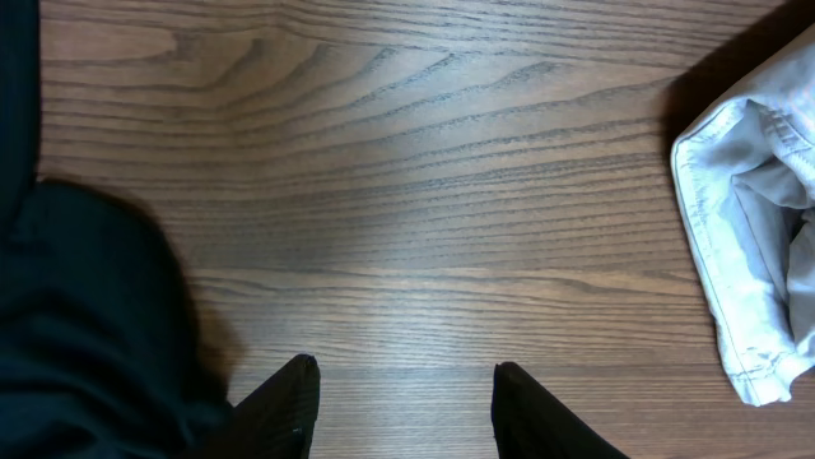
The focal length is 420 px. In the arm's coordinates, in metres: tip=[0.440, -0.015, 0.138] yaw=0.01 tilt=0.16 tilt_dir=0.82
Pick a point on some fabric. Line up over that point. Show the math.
Fabric: pixel (743, 158)
Going straight down, the gripper lands at: (379, 204)
Gap right in the image: about 0.207 m
Gap up in the image: about 0.025 m
Image right, in the arm's axes = (cos(yaw), sin(yaw)) = (cos(0.01), sin(0.01)) = (1.000, 0.010)
Image up, in the arm's axes = (-sin(yaw), cos(yaw)) = (-0.010, 1.000)
Move = gap right * image right + gap up * image up = 0.207 * (1.000, 0.010) + 0.025 * (-0.010, 1.000) = (0.207, 0.027) m
New position = tip + move = (0.440, -0.015) + (0.207, 0.027) = (0.647, 0.012) m
Distance to move = sqrt(0.207^2 + 0.027^2) = 0.209 m
Lined up before the move (within 0.02 m)? 0.209 >= 0.02, so no
